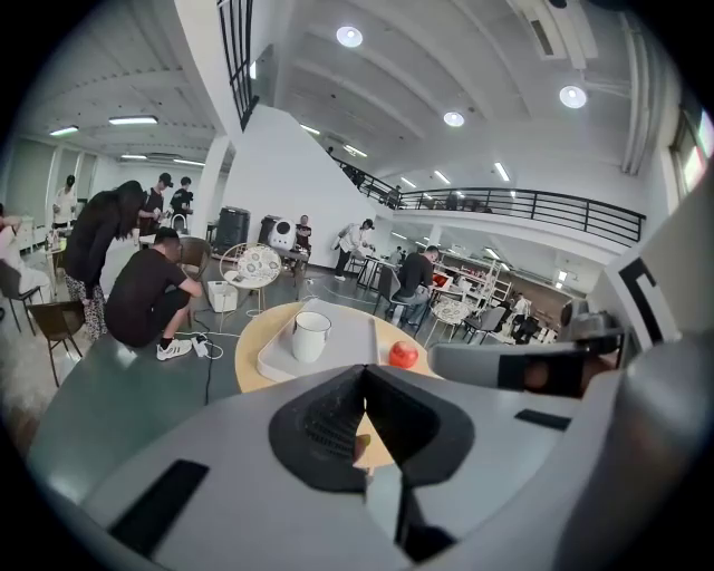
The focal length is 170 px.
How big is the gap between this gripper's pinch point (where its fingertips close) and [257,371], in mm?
296

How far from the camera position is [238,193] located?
295.9 cm

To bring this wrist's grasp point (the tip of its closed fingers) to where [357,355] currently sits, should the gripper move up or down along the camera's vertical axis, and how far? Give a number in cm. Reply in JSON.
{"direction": "down", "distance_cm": 13.1}

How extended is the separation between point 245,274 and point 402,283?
180.3 cm

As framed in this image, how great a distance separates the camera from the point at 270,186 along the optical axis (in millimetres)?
3262

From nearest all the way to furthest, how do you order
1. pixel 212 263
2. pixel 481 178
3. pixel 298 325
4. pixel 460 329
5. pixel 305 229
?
1. pixel 298 325
2. pixel 212 263
3. pixel 460 329
4. pixel 305 229
5. pixel 481 178

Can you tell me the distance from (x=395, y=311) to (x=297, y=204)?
10.933ft

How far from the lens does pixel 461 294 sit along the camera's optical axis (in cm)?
279.8

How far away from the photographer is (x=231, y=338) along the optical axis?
1.16 meters

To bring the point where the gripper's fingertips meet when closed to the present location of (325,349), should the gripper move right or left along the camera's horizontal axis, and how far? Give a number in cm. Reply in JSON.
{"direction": "left", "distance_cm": 9.4}

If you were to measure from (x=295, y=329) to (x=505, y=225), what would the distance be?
4.89 metres

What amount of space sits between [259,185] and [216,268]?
6.938ft

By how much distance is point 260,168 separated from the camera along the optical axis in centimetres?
300.2

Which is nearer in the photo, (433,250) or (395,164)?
(433,250)

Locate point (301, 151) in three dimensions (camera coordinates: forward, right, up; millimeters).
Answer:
(3284, -1372, 3220)

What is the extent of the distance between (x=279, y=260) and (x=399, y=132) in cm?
720.4

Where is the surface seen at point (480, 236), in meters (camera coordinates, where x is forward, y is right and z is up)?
(4.374, 3.669, 1.479)

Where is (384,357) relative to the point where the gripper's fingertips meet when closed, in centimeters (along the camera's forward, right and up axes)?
(36.6, 6.7, -16.1)

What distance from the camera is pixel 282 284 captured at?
102.61 inches

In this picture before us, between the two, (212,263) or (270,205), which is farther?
(270,205)

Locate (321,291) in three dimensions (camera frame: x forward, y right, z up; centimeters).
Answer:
(296.0, -66.7, -10.8)

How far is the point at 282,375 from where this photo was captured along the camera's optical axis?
0.28 m

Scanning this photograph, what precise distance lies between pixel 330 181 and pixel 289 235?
2.83m

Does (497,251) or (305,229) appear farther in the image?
(497,251)

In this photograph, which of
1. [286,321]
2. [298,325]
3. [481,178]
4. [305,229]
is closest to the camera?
[298,325]

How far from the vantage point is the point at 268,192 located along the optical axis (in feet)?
10.76

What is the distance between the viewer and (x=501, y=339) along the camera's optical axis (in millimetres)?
3517
